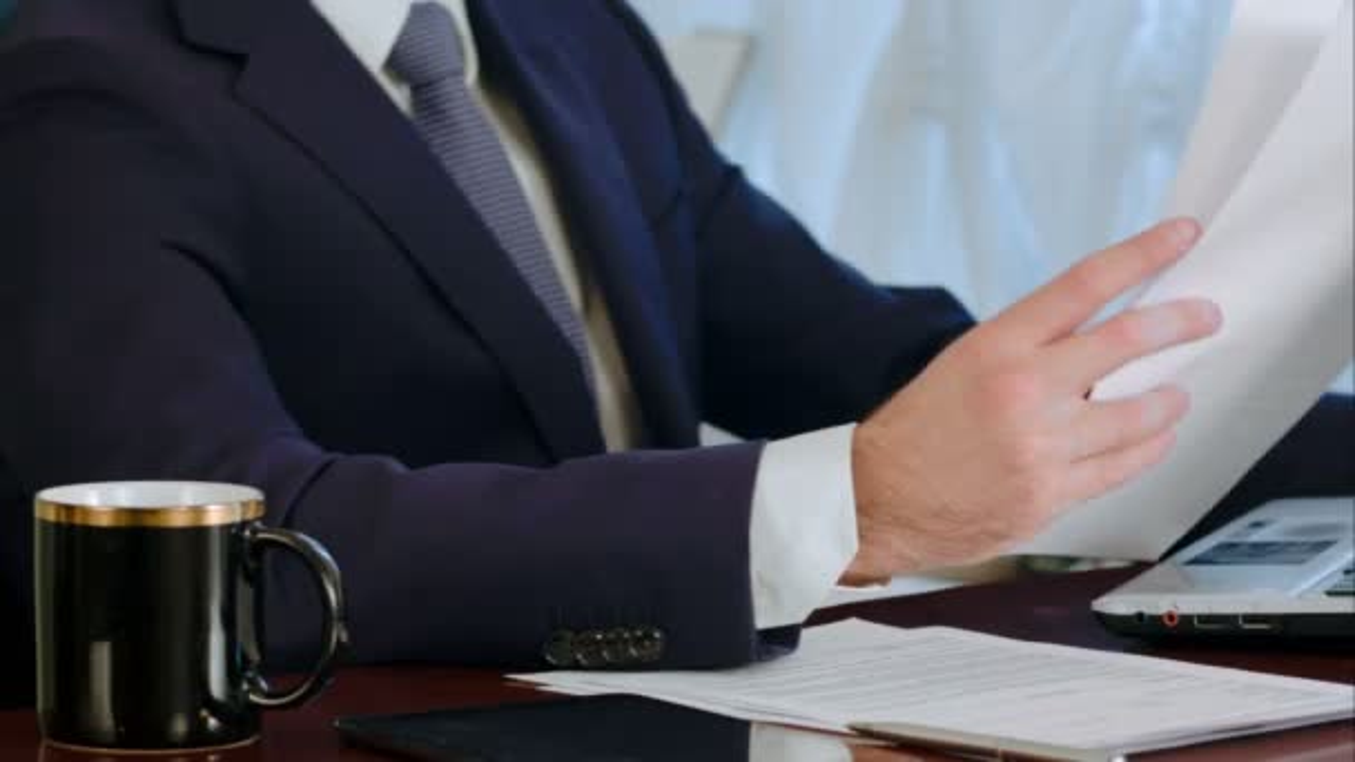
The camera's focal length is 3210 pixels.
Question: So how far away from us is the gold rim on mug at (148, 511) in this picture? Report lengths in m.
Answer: 1.160 m, roughly.

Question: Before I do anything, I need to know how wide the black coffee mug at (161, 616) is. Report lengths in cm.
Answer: About 11.4 cm across.

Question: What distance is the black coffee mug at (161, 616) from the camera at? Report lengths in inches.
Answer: About 45.9 in from the camera.

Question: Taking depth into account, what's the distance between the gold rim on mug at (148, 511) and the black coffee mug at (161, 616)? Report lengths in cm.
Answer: Around 3.9 cm, point to point.

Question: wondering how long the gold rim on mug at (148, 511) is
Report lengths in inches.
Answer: 3.2 in or so.

